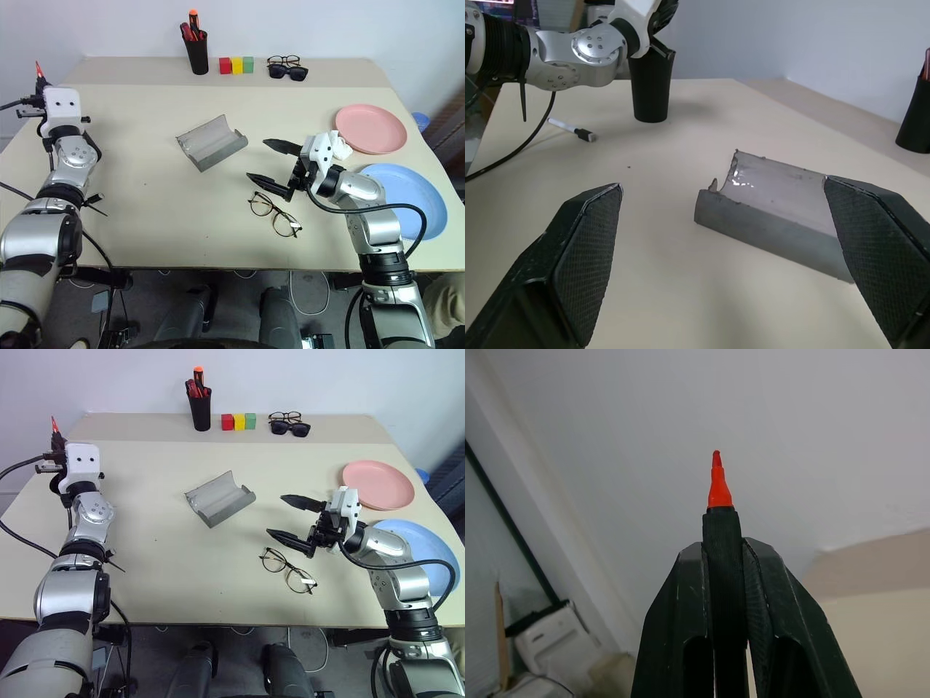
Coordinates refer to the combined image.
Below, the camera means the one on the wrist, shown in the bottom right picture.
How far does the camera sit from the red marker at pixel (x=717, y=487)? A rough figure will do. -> 10 centimetres
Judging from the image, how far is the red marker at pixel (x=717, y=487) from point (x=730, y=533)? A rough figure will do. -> 2 centimetres
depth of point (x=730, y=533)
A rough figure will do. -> 9 centimetres
